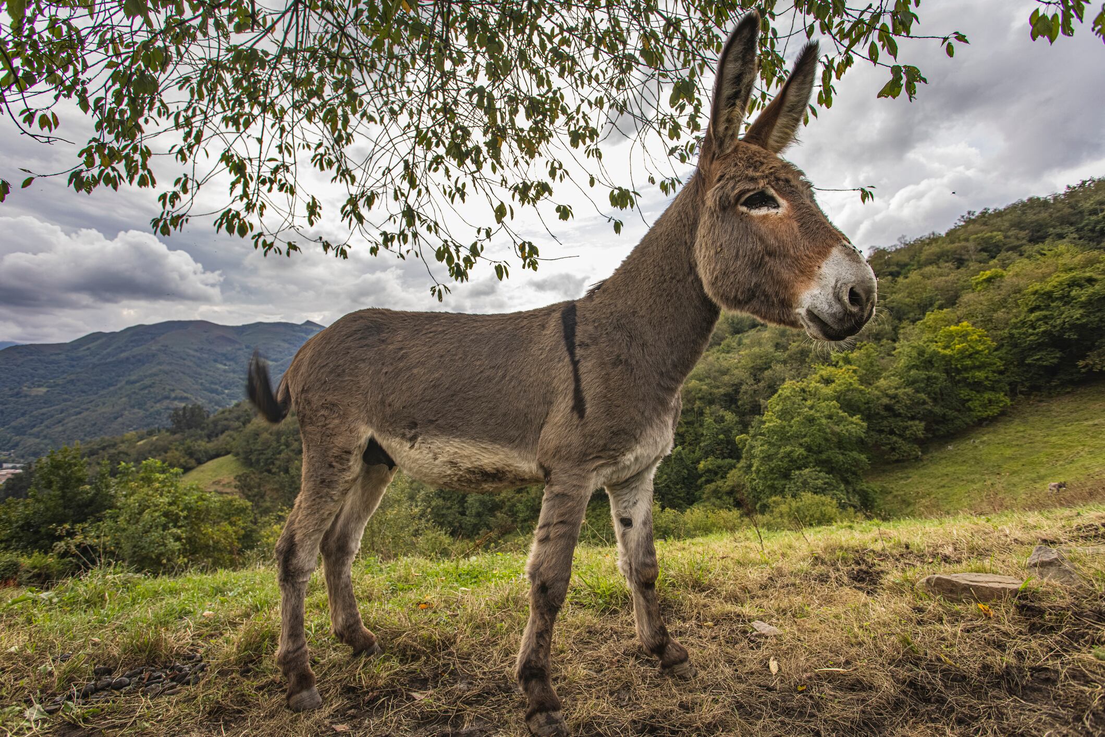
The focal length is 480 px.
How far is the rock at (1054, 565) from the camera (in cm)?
312.1
